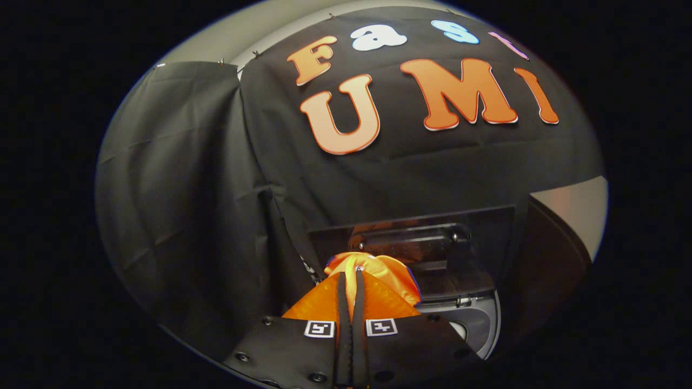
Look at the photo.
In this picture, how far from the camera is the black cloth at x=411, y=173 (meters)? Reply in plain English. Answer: In camera coordinates, the black cloth at x=411, y=173 has a depth of 0.604 m.
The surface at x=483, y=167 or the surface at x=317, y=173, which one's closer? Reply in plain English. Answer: Comparing the surface at x=317, y=173 and the surface at x=483, y=167, the smaller distance from the camera belongs to the surface at x=483, y=167.
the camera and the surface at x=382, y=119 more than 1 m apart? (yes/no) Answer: No
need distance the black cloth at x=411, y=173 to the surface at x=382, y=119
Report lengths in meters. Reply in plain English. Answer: distance from the black cloth at x=411, y=173 to the surface at x=382, y=119 is roughly 0.245 m
